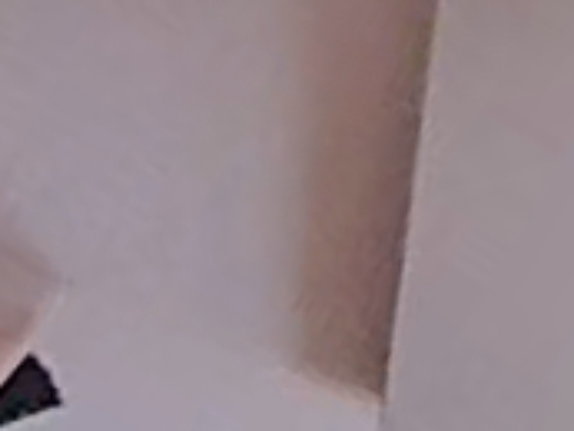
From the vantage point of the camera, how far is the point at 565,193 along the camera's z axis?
523 millimetres

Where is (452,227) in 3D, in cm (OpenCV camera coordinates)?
(4.9, 0.3, 55.5)

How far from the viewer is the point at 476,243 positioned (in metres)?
0.557

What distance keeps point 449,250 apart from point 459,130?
0.062 meters

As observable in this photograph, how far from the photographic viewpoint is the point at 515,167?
0.523m

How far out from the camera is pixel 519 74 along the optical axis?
0.493 metres

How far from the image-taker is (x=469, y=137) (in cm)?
51.4

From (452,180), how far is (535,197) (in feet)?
0.083

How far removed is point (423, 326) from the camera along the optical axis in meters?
0.596

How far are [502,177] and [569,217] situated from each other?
0.022 metres

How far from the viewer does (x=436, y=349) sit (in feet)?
1.976

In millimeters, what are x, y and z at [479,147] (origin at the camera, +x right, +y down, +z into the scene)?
(54, -19, 522)

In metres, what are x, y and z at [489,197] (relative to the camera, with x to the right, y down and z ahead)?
(0.058, -0.005, 0.536)

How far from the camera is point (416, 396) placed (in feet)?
2.075

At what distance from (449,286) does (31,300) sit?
0.459 ft

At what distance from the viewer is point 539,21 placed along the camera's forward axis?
476 millimetres
